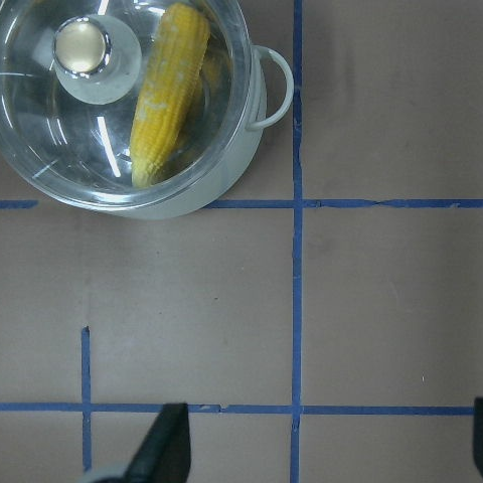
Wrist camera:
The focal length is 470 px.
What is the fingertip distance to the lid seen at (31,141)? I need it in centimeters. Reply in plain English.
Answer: Straight-line range from the fingertips to the lid seen at (31,141): 39.1 cm.
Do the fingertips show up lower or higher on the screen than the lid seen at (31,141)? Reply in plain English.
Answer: In the image, the fingertips appear lower than the lid seen at (31,141).
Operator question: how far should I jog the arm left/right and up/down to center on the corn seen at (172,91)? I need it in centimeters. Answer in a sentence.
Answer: The alignment correction needed for the corn seen at (172,91) in the gripper frame is 12.6 cm left and 16.6 cm up.
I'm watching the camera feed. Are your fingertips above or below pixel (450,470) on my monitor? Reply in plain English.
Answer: In the photo, the fingertips are above pixel (450,470).
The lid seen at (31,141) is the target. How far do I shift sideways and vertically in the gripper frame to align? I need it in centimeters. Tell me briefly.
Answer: Move the gripper 25.0 cm left and 11.9 cm up.
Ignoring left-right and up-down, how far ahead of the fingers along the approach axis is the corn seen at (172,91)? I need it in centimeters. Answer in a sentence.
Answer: For the fingertips to be even with the corn seen at (172,91), the arm must advance 29.5 cm.
